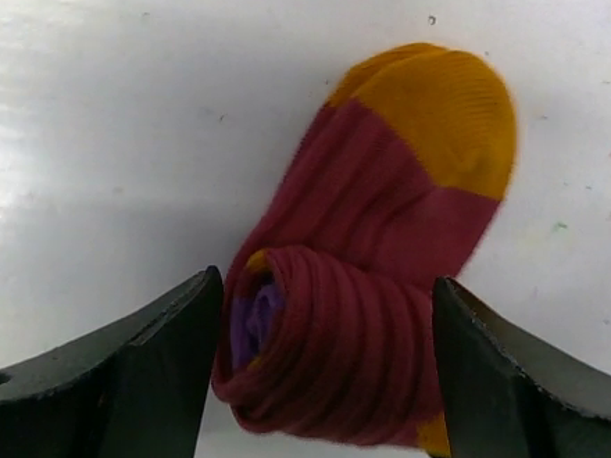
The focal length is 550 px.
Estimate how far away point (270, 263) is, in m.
0.15
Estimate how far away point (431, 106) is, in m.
0.17
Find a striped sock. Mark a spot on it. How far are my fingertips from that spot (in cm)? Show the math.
Where the fingertips would meet: at (326, 286), depth ≈ 14.9 cm
Striped sock: at (378, 192), depth ≈ 17.1 cm
Ahead = object depth - fingertip depth = 17.1 - 14.9 = 2.2 cm
Right of the fingertips ≈ 1.5 cm
Down from the fingertips ≈ -2.7 cm
Straight-line distance = √(ahead² + right² + down²) = √(2.2² + 1.5² + (-2.7)²) = 3.8 cm
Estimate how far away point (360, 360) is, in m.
0.15
